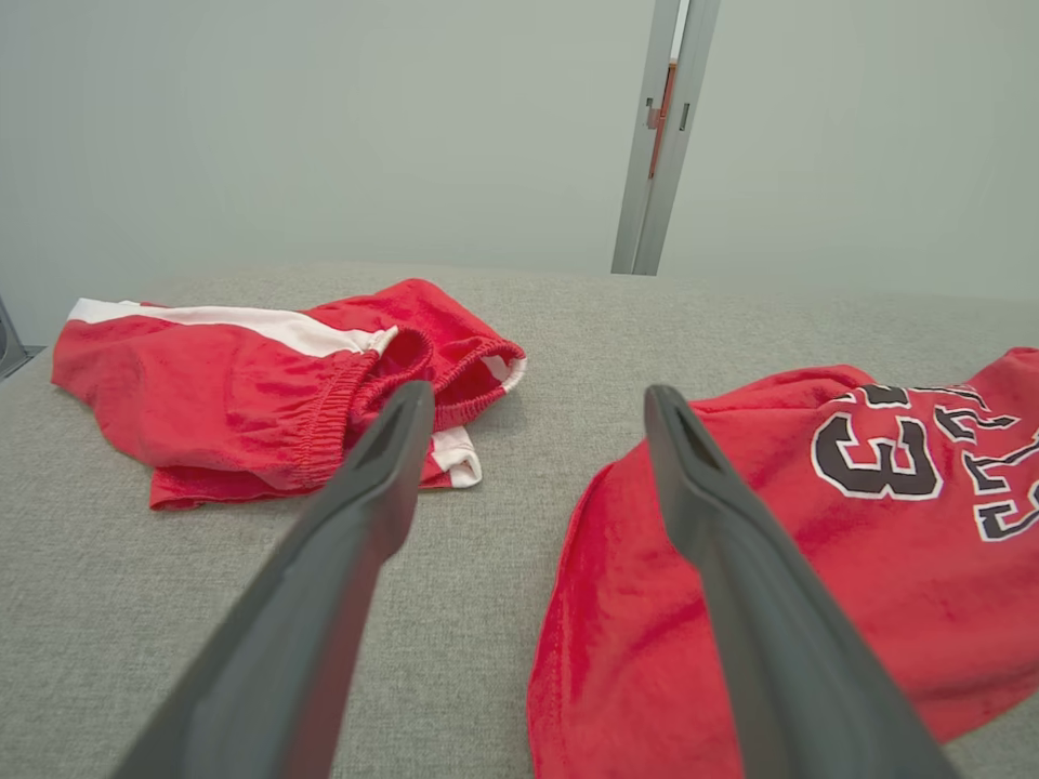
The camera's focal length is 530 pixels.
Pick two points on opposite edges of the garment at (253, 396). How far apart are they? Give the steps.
True size ≈ 22.9 cm
Endpoints: (89, 406), (518, 380)
Size in pixels = √((518 - 89)² + (406 - 380)²) = 430 px
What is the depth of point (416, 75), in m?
0.681
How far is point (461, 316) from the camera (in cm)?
32.8
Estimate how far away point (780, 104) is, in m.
0.721
